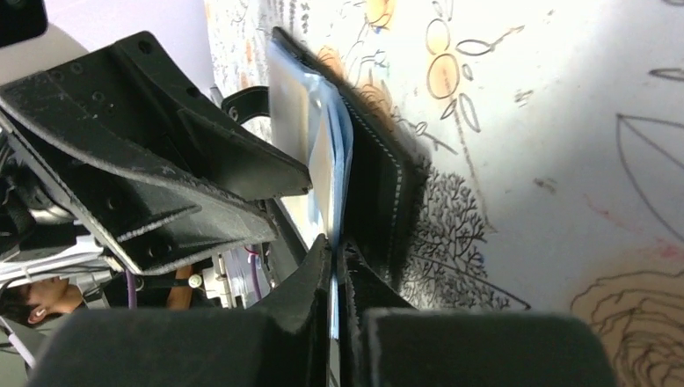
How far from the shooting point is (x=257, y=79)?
0.304 metres

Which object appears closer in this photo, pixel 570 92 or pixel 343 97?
pixel 570 92

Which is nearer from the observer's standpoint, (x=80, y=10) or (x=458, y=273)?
(x=458, y=273)

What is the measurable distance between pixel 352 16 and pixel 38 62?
0.151 metres

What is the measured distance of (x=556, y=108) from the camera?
0.071m

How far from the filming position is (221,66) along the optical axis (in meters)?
0.492

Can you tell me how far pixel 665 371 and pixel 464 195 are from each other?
0.052 metres

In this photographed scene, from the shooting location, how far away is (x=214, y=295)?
4.622 ft

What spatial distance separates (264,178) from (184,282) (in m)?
1.349

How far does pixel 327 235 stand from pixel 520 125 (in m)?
0.077

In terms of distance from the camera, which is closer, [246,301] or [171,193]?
[171,193]

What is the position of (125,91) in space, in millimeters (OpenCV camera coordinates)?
(-112, -53, 194)

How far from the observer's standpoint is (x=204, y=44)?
643mm

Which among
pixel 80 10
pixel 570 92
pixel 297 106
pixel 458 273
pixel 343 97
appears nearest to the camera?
pixel 570 92

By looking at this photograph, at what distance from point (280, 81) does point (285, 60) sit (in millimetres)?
16

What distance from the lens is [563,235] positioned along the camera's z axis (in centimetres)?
7.4

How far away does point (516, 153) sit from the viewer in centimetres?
8.1

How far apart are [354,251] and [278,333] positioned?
8.7 centimetres

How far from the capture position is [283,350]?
0.039 metres

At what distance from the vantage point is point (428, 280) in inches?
4.85

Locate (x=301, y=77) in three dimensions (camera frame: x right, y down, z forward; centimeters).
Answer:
(-1.8, -5.1, 16.8)

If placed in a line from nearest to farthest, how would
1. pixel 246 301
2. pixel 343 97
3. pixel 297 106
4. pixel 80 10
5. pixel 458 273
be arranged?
1. pixel 458 273
2. pixel 343 97
3. pixel 297 106
4. pixel 80 10
5. pixel 246 301

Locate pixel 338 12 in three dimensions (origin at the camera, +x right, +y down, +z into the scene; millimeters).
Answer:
(-1, -70, 147)
